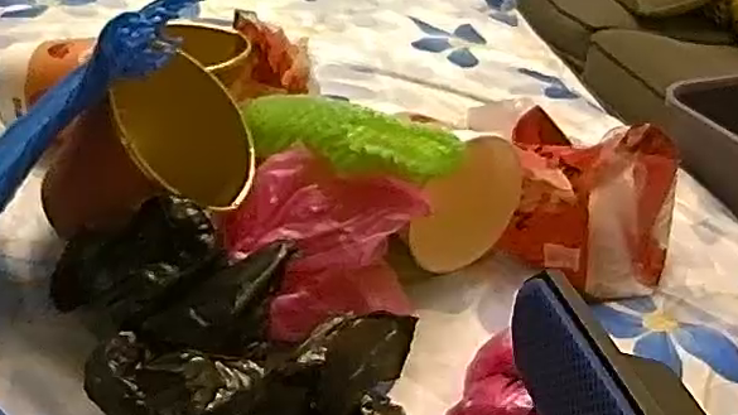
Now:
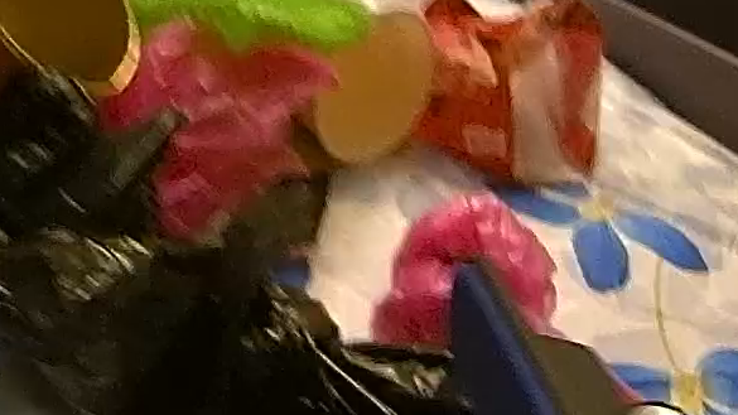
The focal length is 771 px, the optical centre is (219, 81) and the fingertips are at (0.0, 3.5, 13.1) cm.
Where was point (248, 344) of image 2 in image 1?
out of view
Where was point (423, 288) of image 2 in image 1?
[489, 400]
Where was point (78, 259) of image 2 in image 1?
[208, 378]
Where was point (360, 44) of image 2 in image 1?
[452, 174]
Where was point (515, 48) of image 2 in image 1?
[595, 171]
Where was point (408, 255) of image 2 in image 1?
[479, 371]
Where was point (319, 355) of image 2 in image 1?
out of view
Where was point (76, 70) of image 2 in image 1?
[204, 198]
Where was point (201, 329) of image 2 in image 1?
out of view
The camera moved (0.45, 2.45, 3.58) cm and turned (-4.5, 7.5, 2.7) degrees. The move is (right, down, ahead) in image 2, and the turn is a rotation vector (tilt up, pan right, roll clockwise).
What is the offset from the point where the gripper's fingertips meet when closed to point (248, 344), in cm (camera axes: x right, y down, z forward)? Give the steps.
Same point in image 1: out of view, so can't triangulate
Depth by eye ≈ 18.9 cm
Right of the camera ≈ 0.7 cm
Down from the camera ≈ 6.7 cm
Offset = (right, down, depth) − fingertips = (0.7, 6.7, 18.9) − (0.0, 3.5, 13.1) = (0.7, 3.2, 5.8) cm
Between the fingers? no
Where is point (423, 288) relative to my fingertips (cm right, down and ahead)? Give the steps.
Same point in image 1: (489, 400)
Lens distortion: too large to triangulate
Depth by eye ≈ 21.1 cm
Right of the camera ≈ 5.9 cm
Down from the camera ≈ 6.0 cm
Offset = (right, down, depth) − fingertips = (5.9, 6.0, 21.1) − (0.0, 3.5, 13.1) = (5.9, 2.5, 8.0) cm
Between the fingers? no
